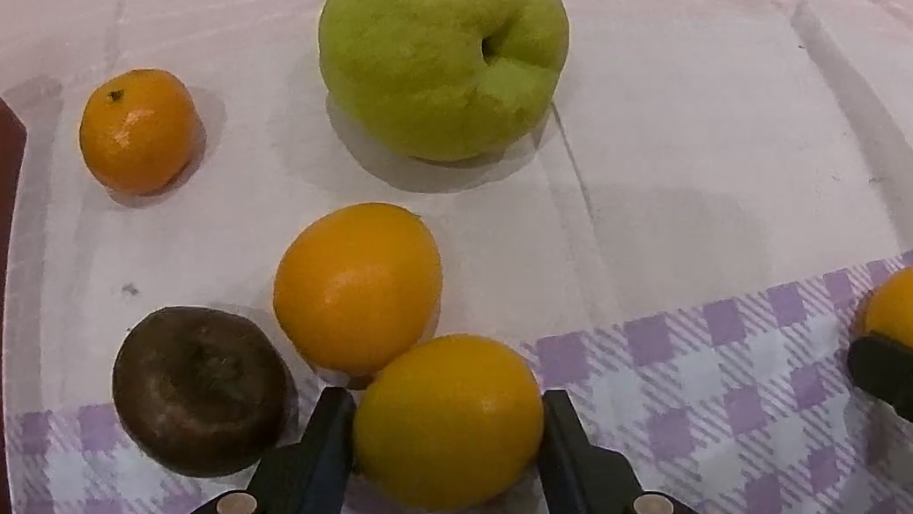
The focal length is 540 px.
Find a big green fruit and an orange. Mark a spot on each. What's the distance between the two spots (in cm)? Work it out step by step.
Big green fruit: pixel (444, 40), depth ≈ 11.3 cm
Orange: pixel (449, 442), depth ≈ 9.9 cm
Offset across the image ≈ 8.3 cm
Depth offset = 11.3 − 9.9 = 1.4 cm
Total distance = √(offset across the image² + depth offset²) = √(8.3² + 1.4²) = 8.4 cm
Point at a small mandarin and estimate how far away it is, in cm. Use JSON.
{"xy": [138, 131], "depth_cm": 13.2}
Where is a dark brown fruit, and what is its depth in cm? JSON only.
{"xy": [201, 387], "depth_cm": 10.6}
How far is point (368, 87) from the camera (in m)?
0.123
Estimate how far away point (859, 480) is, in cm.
12.1
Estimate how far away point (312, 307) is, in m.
0.108
